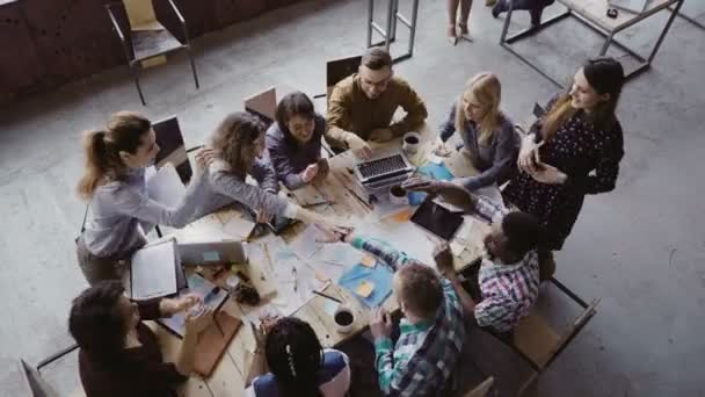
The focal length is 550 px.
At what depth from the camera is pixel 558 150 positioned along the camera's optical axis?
110 inches

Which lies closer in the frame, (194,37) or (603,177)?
(603,177)

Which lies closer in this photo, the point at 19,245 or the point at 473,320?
the point at 473,320

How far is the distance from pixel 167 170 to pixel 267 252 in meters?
0.79

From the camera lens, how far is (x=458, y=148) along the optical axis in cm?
320

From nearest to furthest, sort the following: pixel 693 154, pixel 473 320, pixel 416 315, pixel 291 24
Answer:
pixel 416 315
pixel 473 320
pixel 693 154
pixel 291 24

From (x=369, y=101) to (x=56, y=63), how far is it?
2.78 m

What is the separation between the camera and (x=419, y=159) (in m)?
3.03

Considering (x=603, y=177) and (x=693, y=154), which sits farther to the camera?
(x=693, y=154)

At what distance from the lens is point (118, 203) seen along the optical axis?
8.16 feet

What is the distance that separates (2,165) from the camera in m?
4.01

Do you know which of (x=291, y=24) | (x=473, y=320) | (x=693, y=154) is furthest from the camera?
(x=291, y=24)

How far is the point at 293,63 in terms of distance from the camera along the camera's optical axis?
488 cm

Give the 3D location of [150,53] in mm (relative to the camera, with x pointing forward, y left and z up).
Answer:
(4203, 1537, 1097)

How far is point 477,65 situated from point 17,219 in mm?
3831

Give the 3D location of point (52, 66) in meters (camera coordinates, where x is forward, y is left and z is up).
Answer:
(4.43, 2.40, 1.05)

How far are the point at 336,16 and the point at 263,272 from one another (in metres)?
3.56

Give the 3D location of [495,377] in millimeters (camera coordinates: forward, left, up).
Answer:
(3100, -802, -1004)

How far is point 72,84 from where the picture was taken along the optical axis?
181 inches

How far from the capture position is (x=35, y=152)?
13.5 feet

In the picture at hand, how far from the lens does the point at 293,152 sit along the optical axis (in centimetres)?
301

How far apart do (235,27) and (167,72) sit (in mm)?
855

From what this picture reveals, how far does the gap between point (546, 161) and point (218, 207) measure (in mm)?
1684
